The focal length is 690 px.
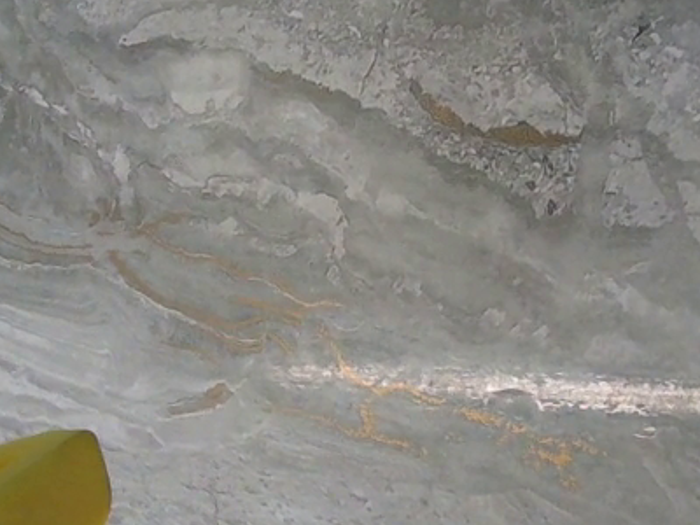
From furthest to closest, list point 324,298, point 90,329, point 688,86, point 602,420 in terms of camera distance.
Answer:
point 90,329 > point 324,298 > point 602,420 > point 688,86

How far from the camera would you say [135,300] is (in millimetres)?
207

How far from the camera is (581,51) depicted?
13.6 centimetres

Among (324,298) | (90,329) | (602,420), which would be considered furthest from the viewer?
(90,329)

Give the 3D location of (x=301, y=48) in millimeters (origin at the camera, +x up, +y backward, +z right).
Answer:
(51, -162, -11)

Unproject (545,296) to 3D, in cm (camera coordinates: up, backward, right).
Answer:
(-0.8, -15.7, 4.6)

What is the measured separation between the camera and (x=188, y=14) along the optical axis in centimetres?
17.2

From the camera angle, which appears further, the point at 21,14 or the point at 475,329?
the point at 21,14

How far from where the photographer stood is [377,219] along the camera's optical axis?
0.168m

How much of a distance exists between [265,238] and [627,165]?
9.3 centimetres

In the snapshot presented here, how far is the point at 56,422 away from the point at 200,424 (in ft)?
0.182

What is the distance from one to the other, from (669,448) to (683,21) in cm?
9.7

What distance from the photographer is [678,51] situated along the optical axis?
129mm

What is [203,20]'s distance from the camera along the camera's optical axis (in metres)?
0.170

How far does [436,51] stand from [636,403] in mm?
94

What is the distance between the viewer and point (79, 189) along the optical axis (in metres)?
0.203

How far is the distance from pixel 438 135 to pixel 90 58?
9.9 centimetres

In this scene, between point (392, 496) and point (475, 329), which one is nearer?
point (475, 329)

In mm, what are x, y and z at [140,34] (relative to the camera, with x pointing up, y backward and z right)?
(59, -179, -54)

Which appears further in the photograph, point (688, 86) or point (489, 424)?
point (489, 424)

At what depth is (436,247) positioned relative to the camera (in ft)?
0.538

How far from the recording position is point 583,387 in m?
0.160
